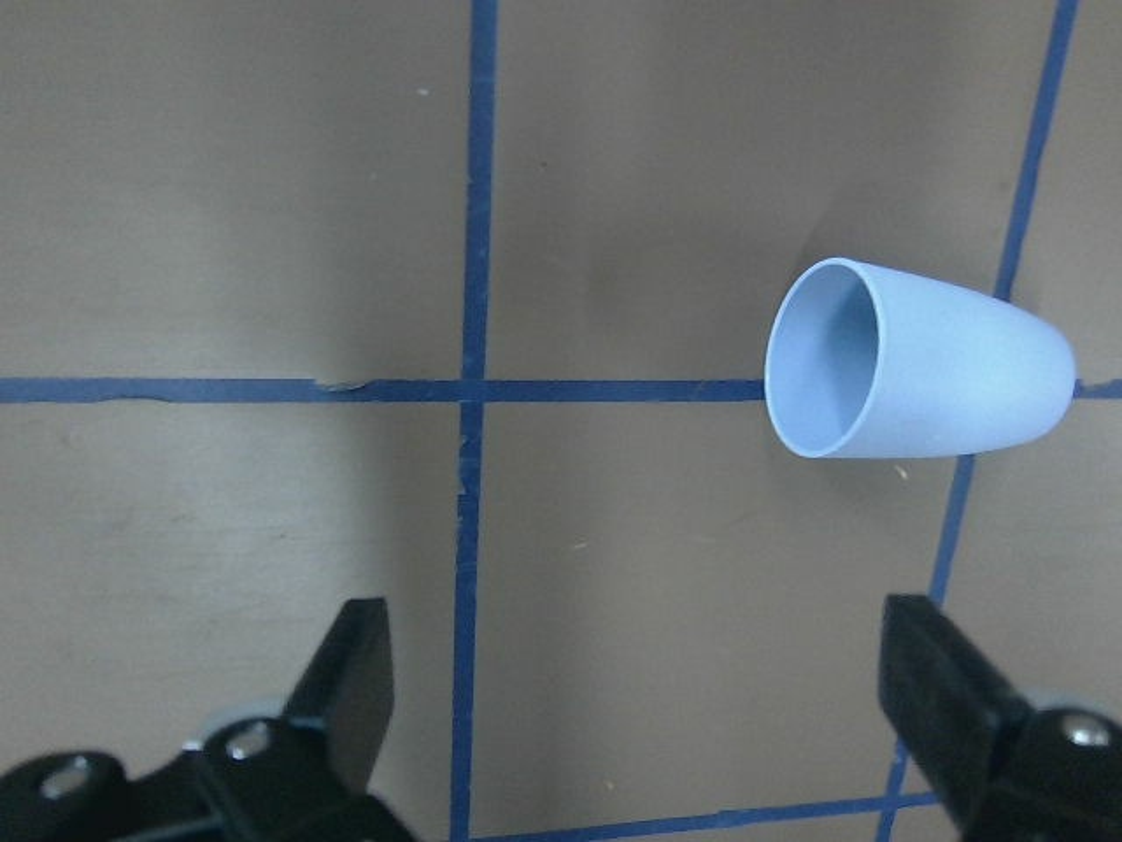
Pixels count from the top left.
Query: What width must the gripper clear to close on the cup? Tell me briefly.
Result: Around 7.0 centimeters, I'd say.
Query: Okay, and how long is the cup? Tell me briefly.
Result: Probably 12.1 centimeters.
